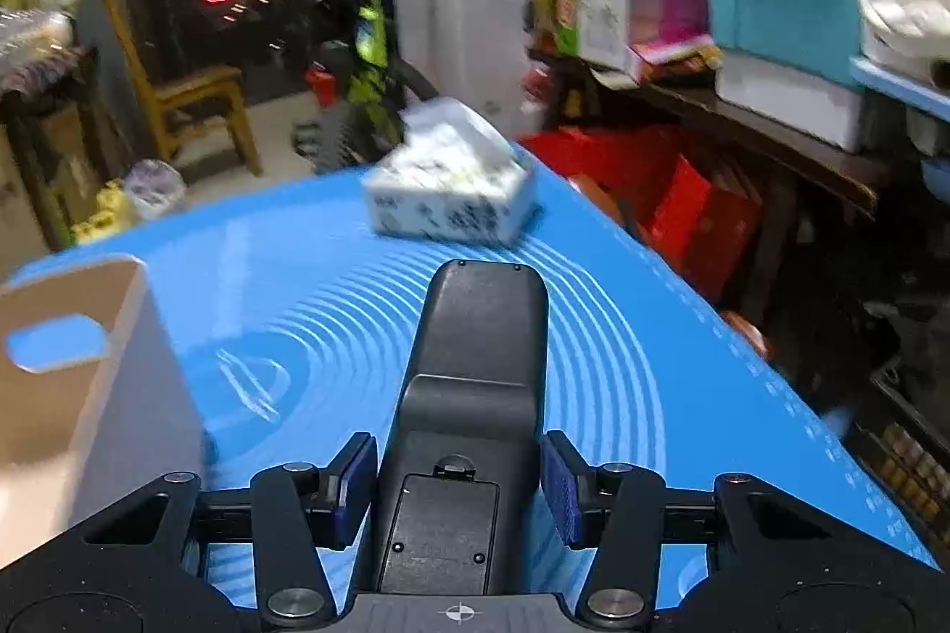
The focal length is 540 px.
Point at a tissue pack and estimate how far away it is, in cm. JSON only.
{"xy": [456, 179], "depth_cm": 43.4}
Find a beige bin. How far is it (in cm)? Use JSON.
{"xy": [54, 468], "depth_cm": 27.6}
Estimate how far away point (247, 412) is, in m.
0.314
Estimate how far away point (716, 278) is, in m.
0.850
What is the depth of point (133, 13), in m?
1.918
